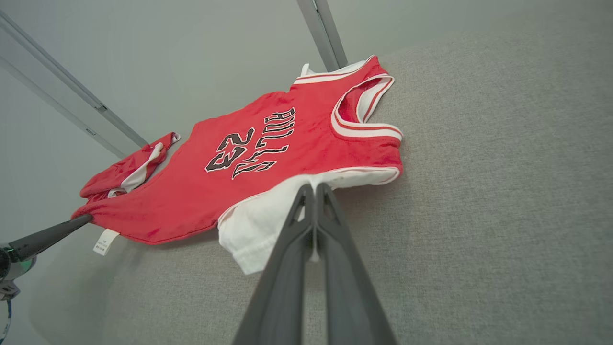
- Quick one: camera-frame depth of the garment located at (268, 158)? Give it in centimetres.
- Around 30.4 cm.
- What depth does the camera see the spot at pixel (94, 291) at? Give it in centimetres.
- That's 33.0 cm.
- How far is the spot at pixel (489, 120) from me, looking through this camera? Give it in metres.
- Approximately 0.206 m.
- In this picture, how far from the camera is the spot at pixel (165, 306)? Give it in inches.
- It's about 9.8 in away.
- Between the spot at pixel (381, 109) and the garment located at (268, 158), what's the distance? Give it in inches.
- Close to 6.0 in.
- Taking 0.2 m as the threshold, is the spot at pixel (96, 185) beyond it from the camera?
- yep
